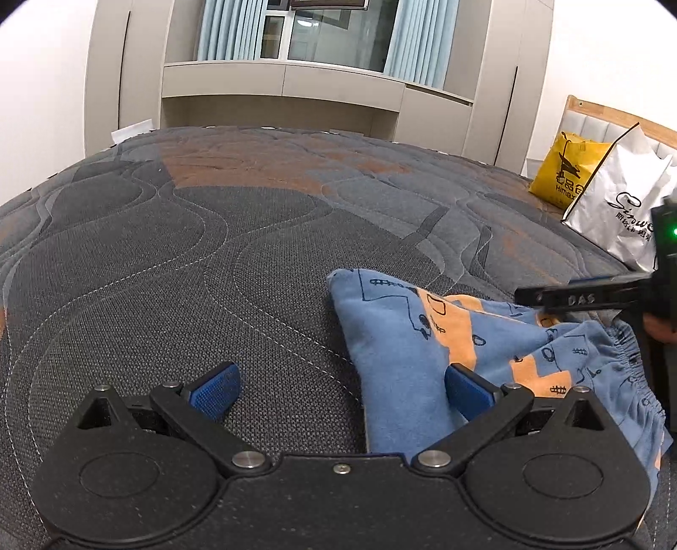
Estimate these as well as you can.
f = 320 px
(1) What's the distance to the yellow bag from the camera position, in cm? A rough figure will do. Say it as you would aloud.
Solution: seventy-four centimetres
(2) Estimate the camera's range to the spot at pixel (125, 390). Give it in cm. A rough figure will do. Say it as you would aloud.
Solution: thirteen centimetres
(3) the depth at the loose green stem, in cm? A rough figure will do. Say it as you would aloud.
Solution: loose green stem not visible
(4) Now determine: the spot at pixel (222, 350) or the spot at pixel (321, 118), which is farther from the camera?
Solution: the spot at pixel (321, 118)
